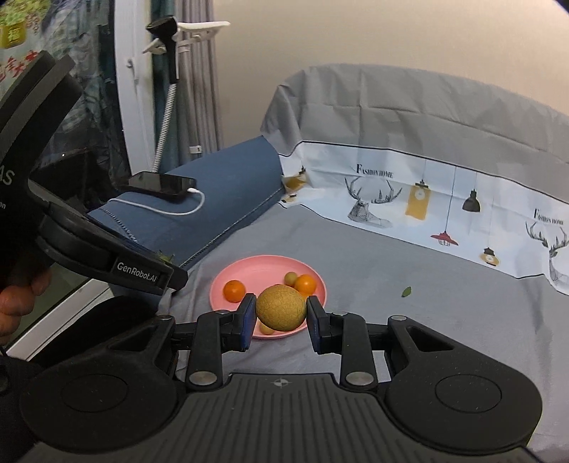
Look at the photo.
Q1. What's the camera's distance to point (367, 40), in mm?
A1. Approximately 697 mm.

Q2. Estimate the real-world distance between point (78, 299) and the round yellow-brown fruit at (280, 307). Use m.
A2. Approximately 1.228 m.

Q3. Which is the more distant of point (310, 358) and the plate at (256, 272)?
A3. The plate at (256, 272), I'd say.

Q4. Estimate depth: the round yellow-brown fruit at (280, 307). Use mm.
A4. It's about 131 mm away.

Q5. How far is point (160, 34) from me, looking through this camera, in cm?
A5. It's roughly 62.3 cm from the lens.

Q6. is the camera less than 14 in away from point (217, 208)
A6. No.

